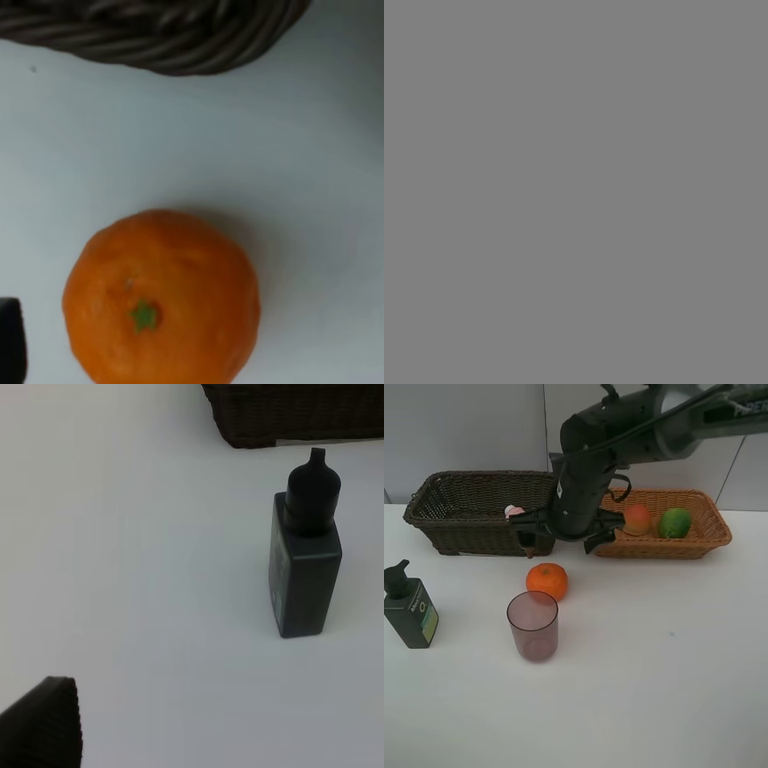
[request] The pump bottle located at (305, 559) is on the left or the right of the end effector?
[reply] right
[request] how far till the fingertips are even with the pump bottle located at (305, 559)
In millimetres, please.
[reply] 170 millimeters
